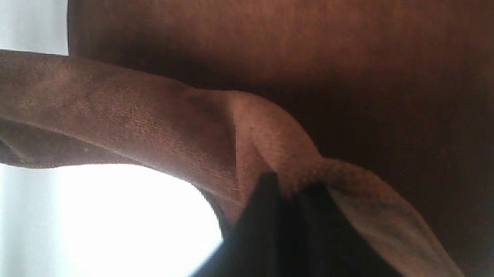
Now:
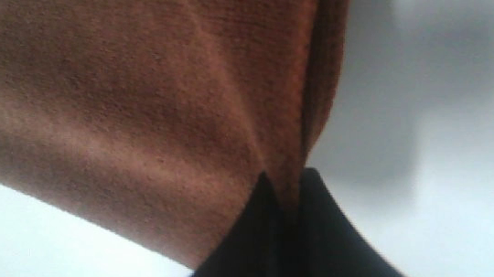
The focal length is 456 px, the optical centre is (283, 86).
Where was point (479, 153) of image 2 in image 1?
out of view
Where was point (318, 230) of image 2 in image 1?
on the gripper
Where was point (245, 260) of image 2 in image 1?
on the gripper
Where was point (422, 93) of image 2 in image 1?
out of view
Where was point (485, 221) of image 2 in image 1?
out of view
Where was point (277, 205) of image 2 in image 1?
on the gripper
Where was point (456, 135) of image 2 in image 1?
out of view
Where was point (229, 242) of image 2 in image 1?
on the gripper
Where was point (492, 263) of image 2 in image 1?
out of view
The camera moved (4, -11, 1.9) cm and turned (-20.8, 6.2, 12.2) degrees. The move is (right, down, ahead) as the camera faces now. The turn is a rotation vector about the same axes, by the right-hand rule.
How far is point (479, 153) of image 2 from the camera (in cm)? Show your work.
In image 1: out of view, so can't triangulate
Depth by eye ≈ 13.0 cm
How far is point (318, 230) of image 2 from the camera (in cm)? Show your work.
In image 1: it moves with the camera, so can't triangulate
Depth by eye ≈ 8.7 cm
